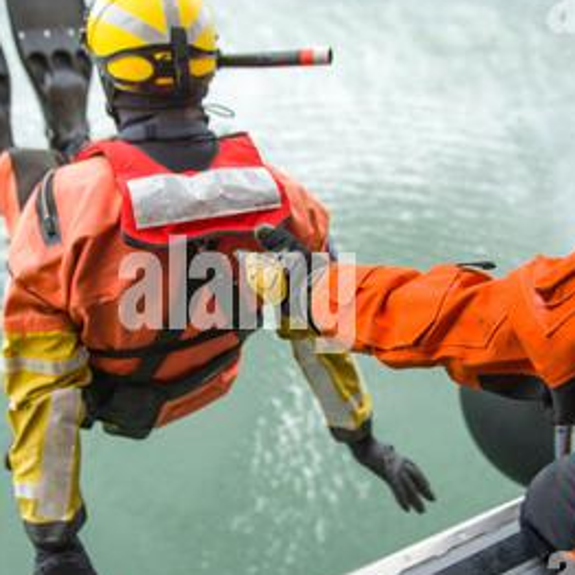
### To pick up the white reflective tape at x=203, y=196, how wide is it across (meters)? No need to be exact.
0.07

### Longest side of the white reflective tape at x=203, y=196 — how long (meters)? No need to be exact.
0.24

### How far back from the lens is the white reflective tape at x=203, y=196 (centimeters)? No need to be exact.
174

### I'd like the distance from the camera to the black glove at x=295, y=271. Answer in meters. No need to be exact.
1.64

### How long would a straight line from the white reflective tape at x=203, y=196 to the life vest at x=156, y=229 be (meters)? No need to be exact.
0.10

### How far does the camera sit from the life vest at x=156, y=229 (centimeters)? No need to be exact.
169

